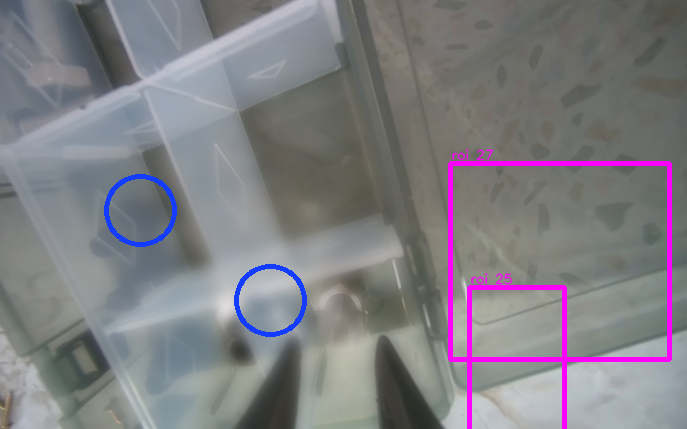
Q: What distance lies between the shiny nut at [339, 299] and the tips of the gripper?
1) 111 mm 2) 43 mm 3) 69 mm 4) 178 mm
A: 2)
